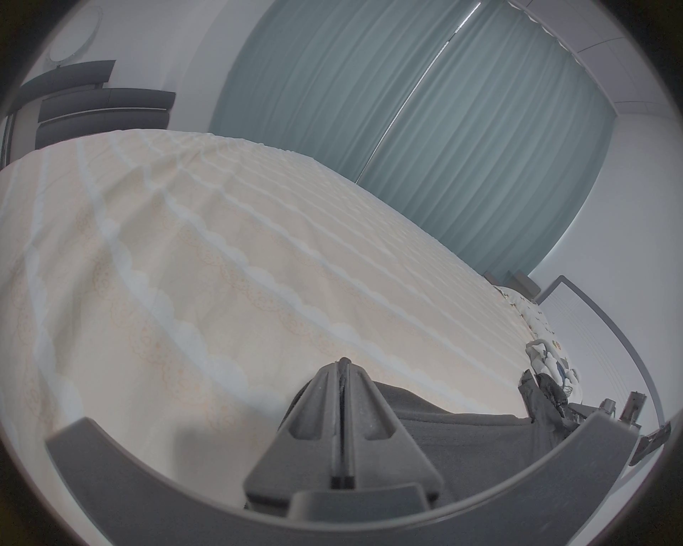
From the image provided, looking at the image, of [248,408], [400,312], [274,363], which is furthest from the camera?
[400,312]

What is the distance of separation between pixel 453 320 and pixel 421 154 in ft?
4.161

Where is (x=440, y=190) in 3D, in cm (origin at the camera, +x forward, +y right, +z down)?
(117.1, 72.7, -60.5)

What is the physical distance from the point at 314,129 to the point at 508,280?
209.5cm

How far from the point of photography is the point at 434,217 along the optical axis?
128.4 centimetres

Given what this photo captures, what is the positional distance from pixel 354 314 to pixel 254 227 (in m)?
0.145

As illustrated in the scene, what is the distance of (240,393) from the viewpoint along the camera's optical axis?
0.264ft

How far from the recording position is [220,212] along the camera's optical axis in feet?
0.592

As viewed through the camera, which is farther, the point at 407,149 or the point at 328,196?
the point at 407,149

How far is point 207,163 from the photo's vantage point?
26.8 cm

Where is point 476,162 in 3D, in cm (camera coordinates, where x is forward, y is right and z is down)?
(98.5, 95.8, -78.5)

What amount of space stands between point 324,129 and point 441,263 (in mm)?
1278

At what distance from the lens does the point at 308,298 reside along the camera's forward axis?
0.161m

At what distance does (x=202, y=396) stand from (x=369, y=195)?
0.963 m

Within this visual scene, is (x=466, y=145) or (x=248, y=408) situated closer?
(x=248, y=408)

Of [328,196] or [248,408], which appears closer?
[248,408]

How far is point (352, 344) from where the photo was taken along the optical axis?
0.146 meters

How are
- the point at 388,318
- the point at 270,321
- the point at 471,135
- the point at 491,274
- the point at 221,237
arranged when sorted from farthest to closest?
the point at 491,274, the point at 471,135, the point at 388,318, the point at 221,237, the point at 270,321

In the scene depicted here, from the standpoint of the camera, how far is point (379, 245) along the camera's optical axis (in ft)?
1.179

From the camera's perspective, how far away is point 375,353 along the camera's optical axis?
150mm

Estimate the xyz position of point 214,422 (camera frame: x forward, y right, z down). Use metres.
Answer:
(0.063, -0.061, 0.072)

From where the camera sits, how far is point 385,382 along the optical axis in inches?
5.26

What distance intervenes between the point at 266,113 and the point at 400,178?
1.225 meters
